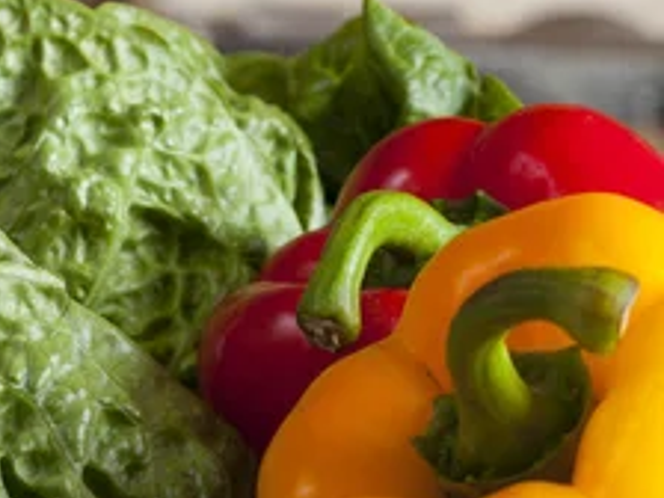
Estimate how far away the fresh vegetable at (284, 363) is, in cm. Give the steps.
Edges: (243, 440), (404, 290)
True size ≈ 3.5 cm
Size in the image = √((404 − 243)² + (440 − 290)²) = 220 px
Focal length ≈ 6150 px
Distance = focal length × true size / size in the image = 6150 × 3.5 / 220 = 97.8 cm
